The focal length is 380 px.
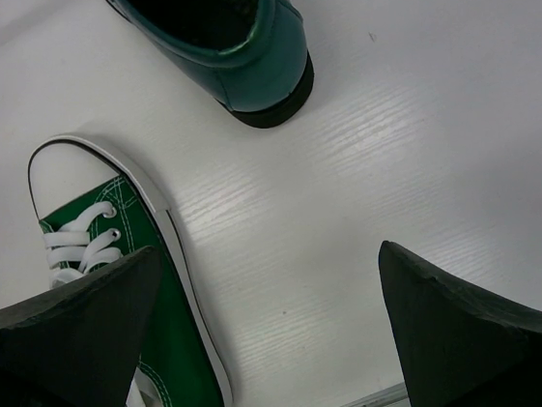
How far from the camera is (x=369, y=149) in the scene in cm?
28.2

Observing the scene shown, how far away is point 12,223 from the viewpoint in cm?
33.6

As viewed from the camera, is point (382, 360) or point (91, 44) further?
point (91, 44)

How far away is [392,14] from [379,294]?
8.16 inches

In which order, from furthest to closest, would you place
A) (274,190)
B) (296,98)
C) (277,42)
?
1. (274,190)
2. (296,98)
3. (277,42)

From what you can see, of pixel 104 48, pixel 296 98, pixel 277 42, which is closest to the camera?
pixel 277 42

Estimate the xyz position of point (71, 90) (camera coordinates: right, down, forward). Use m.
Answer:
(-0.168, -0.095, 0.324)

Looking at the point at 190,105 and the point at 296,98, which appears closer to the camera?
the point at 296,98

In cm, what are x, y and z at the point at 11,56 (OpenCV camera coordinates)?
(-22.5, -12.7, 33.3)

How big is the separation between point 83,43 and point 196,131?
0.126 m

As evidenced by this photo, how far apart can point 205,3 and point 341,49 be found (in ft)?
0.338

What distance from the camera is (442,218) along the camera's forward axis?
27.4 centimetres

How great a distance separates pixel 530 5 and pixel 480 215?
152 mm

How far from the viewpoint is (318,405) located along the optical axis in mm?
291

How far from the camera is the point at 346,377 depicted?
0.942 ft

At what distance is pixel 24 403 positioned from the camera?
7.3 cm

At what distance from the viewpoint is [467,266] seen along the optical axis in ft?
0.890

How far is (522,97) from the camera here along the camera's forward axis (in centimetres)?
26.3

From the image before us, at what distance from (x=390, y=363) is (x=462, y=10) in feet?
0.867

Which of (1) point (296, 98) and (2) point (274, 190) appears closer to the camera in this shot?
(1) point (296, 98)

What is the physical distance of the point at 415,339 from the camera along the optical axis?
10.9cm

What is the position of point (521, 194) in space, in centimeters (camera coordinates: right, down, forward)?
(17.8, -0.6, 26.4)

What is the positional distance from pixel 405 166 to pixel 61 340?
24.8 centimetres
